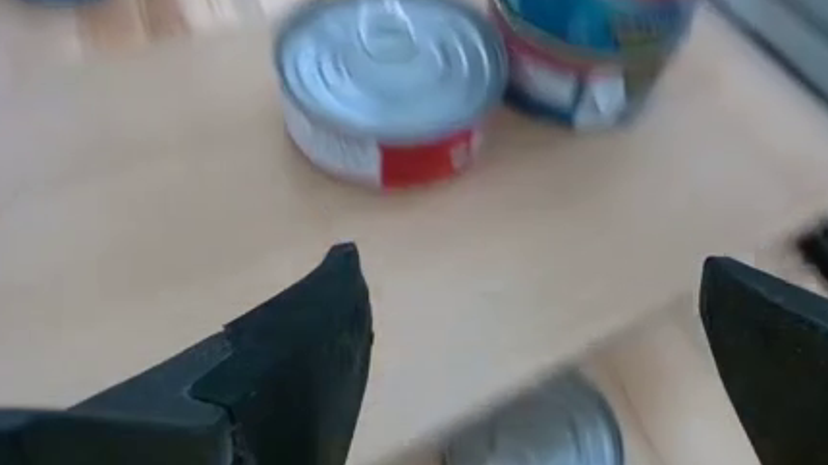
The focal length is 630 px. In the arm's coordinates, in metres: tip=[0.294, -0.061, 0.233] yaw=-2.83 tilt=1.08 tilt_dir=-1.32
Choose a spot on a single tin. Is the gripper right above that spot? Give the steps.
Single tin: at (390, 72)
Where the gripper would land: (479, 450)
Gap right in the picture ≈ -0.039 m
Gap up in the picture ≈ 0.121 m
Picture right, in the arm's axes = (cos(yaw), sin(yaw)) = (cos(-2.83), sin(-2.83)) = (-0.952, -0.307)
Picture up, in the arm's axes = (-sin(yaw), cos(yaw)) = (0.307, -0.952)
Move = gap right × picture right + gap up × picture up = -0.039 × (-0.952, -0.307) + 0.121 × (0.307, -0.952) = (0.074, -0.103) m
New position = tip + move = (0.294, -0.061) + (0.074, -0.103) = (0.368, -0.164) m
Distance to move = √(0.074² + (-0.103)²) = 0.127 m
Lined up (within 0.02 m)? 0.127 ≥ 0.02, so no
